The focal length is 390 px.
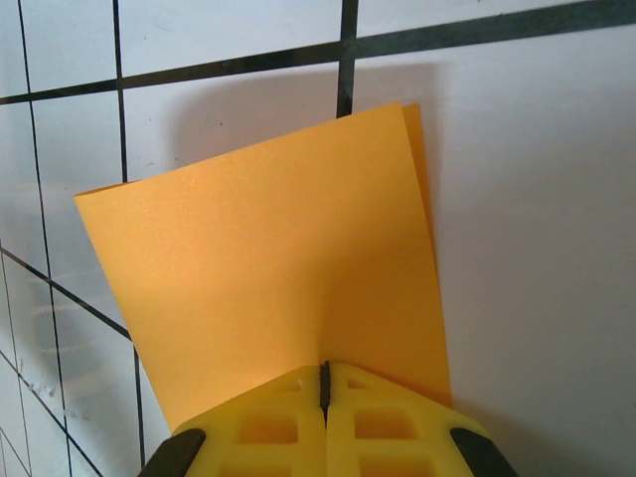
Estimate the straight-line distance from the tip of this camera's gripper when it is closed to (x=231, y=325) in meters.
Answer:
0.030

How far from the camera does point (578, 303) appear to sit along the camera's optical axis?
6.0 centimetres

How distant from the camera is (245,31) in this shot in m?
0.097

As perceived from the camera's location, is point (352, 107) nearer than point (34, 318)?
Yes

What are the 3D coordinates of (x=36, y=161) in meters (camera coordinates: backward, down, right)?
(-0.209, -0.044, -0.151)

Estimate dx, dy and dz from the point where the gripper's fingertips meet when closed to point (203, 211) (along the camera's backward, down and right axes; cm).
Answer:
(-0.4, -4.2, -3.0)

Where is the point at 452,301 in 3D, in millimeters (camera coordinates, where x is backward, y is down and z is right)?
(-73, 11, 25)

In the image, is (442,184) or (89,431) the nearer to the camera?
(442,184)

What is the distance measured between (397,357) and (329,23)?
0.234 feet

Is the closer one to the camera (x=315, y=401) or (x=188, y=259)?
(x=315, y=401)

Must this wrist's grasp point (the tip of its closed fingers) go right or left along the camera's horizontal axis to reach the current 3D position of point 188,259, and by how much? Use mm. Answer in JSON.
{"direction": "left", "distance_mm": 36}

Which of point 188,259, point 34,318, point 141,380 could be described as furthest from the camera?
point 34,318

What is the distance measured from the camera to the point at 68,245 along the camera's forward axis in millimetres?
196

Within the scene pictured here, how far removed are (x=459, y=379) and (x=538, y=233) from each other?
31mm

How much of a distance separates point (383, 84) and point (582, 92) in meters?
0.033

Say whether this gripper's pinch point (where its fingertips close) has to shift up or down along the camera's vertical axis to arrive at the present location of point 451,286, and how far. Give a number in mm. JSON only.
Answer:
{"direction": "up", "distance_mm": 26}

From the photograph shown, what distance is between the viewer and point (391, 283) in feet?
0.262

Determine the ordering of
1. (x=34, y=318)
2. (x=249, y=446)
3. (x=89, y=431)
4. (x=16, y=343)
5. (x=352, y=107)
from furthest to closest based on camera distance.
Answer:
(x=16, y=343) → (x=34, y=318) → (x=89, y=431) → (x=352, y=107) → (x=249, y=446)

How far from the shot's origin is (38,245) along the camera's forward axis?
0.228m

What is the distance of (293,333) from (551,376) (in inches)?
2.14

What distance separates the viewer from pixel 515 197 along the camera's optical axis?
0.210ft

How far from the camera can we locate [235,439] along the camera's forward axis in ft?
0.209

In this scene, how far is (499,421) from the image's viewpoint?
0.233 ft

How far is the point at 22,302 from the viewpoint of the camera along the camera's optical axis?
0.268 m

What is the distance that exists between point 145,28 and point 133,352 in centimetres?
12.4

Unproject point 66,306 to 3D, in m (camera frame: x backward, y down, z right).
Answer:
(-0.212, 0.035, -0.137)

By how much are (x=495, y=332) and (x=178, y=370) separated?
0.308ft
